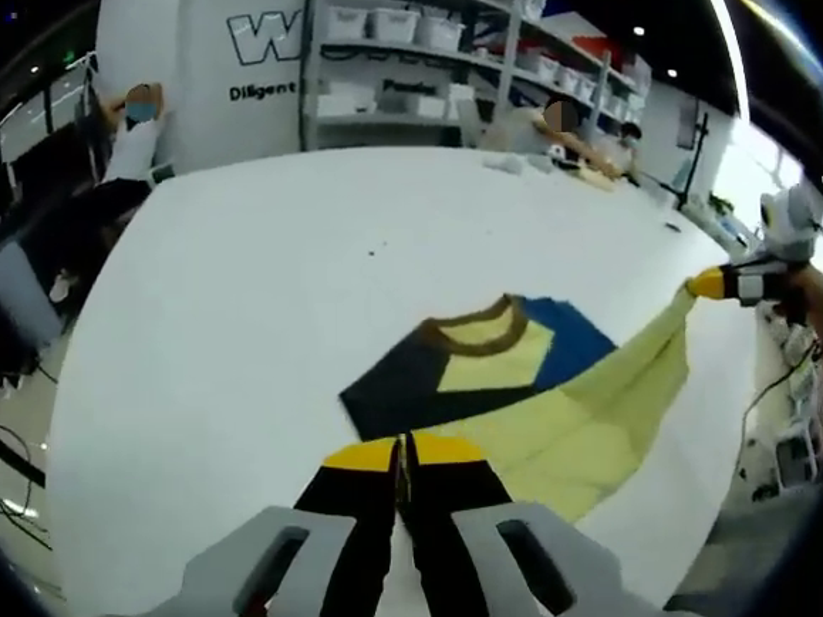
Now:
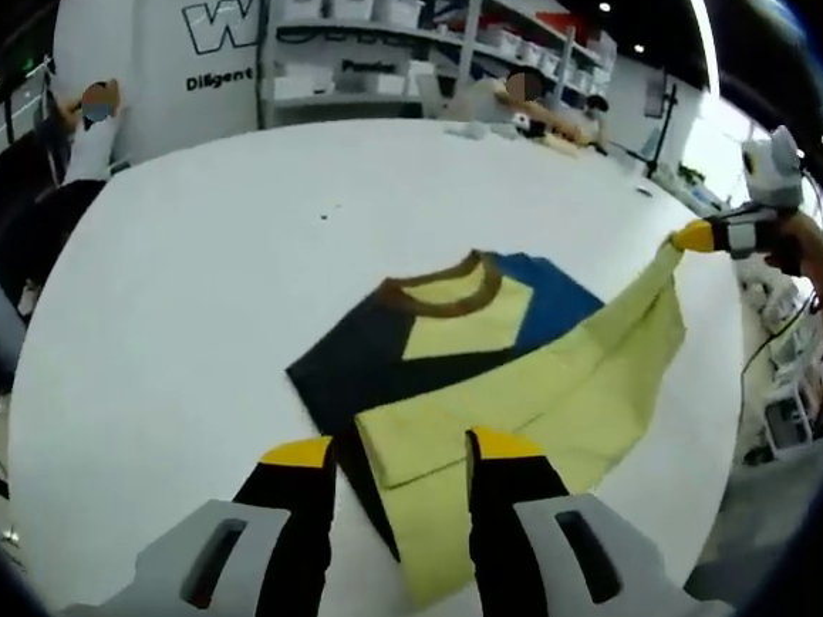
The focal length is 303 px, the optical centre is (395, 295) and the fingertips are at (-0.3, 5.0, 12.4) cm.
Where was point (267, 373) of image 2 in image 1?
[315, 397]
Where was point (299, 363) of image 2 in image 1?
[350, 389]
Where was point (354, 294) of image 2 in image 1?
[397, 331]
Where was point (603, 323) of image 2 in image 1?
[615, 364]
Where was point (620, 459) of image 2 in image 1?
[615, 490]
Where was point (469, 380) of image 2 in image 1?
[492, 412]
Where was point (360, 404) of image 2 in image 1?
[401, 428]
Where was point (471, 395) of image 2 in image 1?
[492, 426]
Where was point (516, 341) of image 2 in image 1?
[535, 380]
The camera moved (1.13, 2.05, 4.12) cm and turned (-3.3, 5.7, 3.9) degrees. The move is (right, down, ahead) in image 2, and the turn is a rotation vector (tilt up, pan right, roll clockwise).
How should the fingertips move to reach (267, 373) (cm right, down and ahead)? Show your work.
Match in image 1: (315, 397)
Lens distortion: too large to triangulate
Estimated depth: about 20.9 cm
Right of the camera: about -9.6 cm
Down from the camera: about 5.8 cm
Offset = (right, down, depth) - fingertips = (-9.6, 5.8, 20.9) - (-0.3, 5.0, 12.4) = (-9.3, 0.8, 8.5) cm
If I closed now, would that point be between the fingertips? no
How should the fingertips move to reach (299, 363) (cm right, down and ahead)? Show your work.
Match in image 1: (350, 389)
Lens distortion: too large to triangulate
Estimated depth: about 21.3 cm
Right of the camera: about -7.1 cm
Down from the camera: about 5.0 cm
Offset = (right, down, depth) - fingertips = (-7.1, 5.0, 21.3) - (-0.3, 5.0, 12.4) = (-6.8, 0.0, 8.9) cm
If I closed now, would that point be between the fingertips? no
